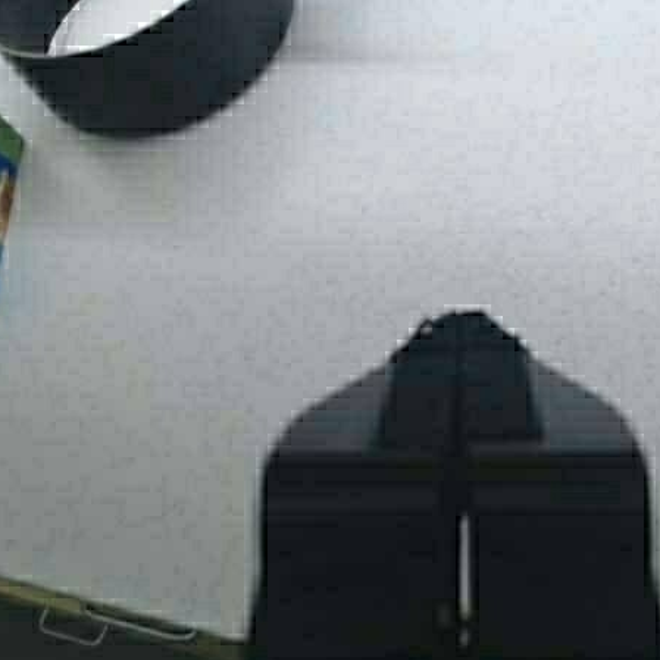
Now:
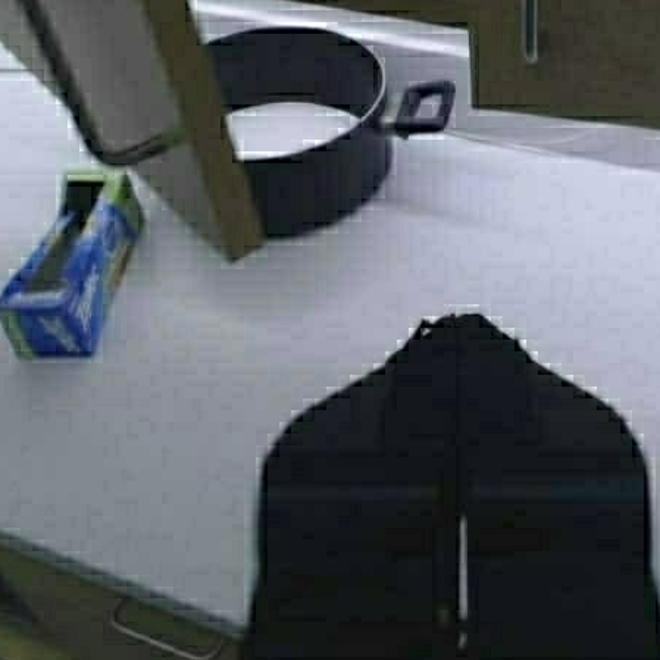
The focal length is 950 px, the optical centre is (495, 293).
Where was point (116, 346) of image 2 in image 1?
[12, 310]
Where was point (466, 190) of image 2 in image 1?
[395, 15]
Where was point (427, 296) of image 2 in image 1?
[361, 168]
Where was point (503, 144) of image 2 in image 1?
out of view
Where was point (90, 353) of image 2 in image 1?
out of view
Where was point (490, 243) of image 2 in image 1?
[431, 79]
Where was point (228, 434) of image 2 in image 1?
[148, 396]
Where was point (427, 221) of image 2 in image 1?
[351, 67]
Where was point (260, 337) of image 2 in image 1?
[172, 264]
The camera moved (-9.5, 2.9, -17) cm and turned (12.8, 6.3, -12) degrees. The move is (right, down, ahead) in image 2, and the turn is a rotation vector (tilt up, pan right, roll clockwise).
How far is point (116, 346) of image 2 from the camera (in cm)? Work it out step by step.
Match in image 1: (12, 310)
Lens distortion: small
Corrected for the turn = (12, 310) rotated by (-12.8, -6.3, 12) degrees = (-153, 411)
Disparity in x = -153 − 116 = -269 px
Pixels from centre = -153 − 495 = -648 px
Depth = (focal length × move right − pixels from centre × move ahead) ÷ disparity = (950 × (-9.5) − (-648) × (-17)) ÷ (-269) = (-9025 − 11016) ÷ (-269) = -20041 ÷ (-269) = 74.5 cm
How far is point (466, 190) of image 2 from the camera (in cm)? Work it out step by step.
Match in image 1: (395, 15)
Lens distortion: small
Corrected for the turn = (395, 15) rotated by (-12.8, -6.3, 12) degrees = (332, 206)
Disparity in x = 332 − 466 = -134 px
Pixels from centre = 332 − 495 = -163 px
Depth = (focal length × move right − pixels from centre × move ahead) ÷ disparity = (950 × (-9.5) − (-163) × (-17)) ÷ (-134) = (-9025 − 2771) ÷ (-134) = -11796 ÷ (-134) = 88.0 cm
